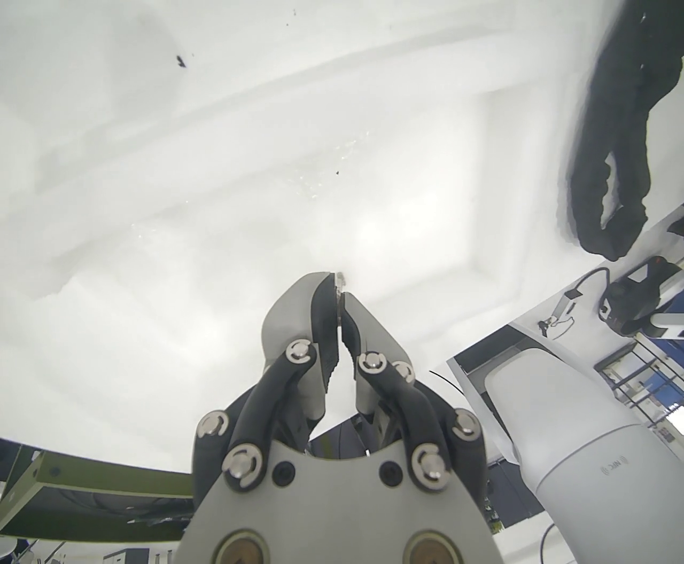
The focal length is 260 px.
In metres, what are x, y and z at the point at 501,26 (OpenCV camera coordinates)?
(0.085, -0.138, 0.118)

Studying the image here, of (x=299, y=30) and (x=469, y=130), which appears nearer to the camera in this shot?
(x=299, y=30)

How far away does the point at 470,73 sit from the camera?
9.2cm

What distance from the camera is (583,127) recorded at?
0.169m

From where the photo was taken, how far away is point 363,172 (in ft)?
0.445

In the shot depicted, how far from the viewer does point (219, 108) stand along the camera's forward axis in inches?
4.32

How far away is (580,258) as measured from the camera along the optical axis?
10.58 inches

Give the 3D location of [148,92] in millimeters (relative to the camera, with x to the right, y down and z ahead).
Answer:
(-79, -84, 99)

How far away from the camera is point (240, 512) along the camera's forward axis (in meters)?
0.051

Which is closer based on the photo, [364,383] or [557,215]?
[364,383]

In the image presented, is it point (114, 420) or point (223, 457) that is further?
point (114, 420)

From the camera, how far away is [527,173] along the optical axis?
0.420 ft

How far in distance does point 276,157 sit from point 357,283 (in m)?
0.101

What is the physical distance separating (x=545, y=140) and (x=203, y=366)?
0.256 meters

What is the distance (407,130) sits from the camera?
0.128 meters

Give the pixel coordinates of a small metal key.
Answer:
(336, 280)

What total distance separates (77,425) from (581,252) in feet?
1.709

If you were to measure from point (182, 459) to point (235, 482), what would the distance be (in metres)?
0.301
